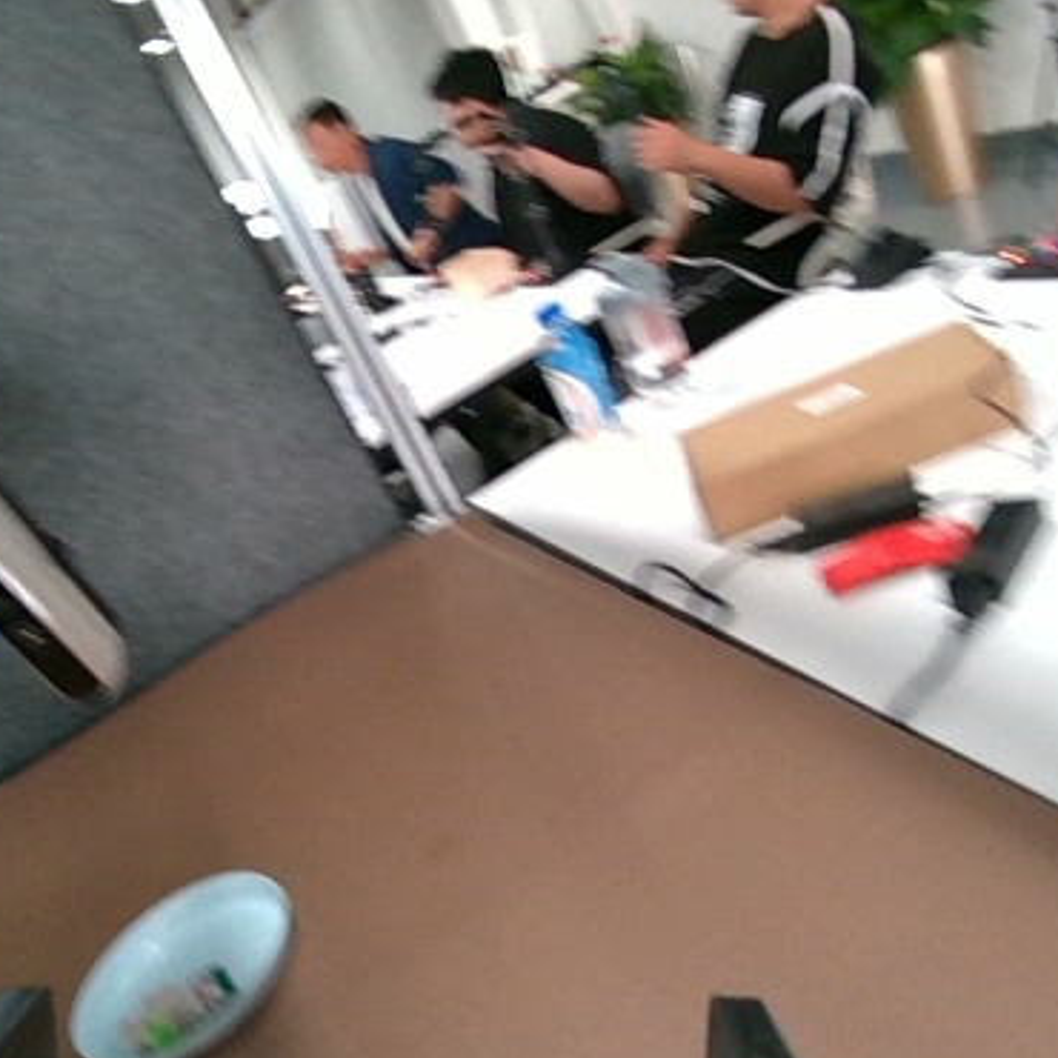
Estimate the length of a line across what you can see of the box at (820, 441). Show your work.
Real size ≈ 29.5 cm
Endpoints: (698, 490), (1011, 365)
Apparent size = sqrt((1011 - 698)^2 + (490 - 365)^2) = 337 px
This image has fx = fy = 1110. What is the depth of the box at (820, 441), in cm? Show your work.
Distance = focal length * real size / apparent size = 1110 * 29.5 / 337 = 97.2 cm
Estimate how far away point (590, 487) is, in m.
1.338
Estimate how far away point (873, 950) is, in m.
0.592
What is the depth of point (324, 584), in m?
1.483
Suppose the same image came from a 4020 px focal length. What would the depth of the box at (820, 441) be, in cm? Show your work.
Distance = focal length * real size / apparent size = 4020 * 29.5 / 337 = 351.9 cm
